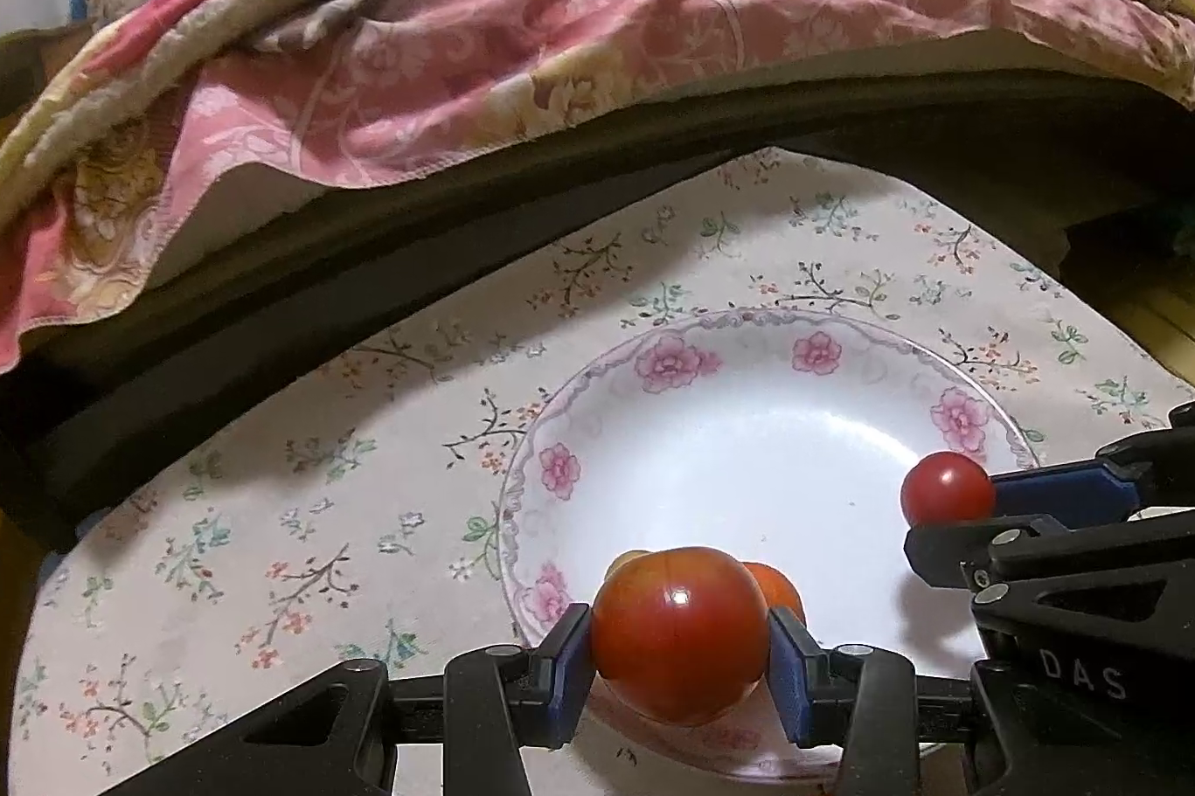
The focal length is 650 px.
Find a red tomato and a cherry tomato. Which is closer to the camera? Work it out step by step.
Red tomato: pixel (680, 639), depth ~ 13.0 cm
Cherry tomato: pixel (948, 489), depth ~ 17.5 cm
Compare the depths: 13.0 < 17.5
Answer: red tomato
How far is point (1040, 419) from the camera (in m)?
0.261
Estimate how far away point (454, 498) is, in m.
0.252
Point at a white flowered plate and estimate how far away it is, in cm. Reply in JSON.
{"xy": [753, 434], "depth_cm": 25.5}
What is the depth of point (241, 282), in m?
0.261
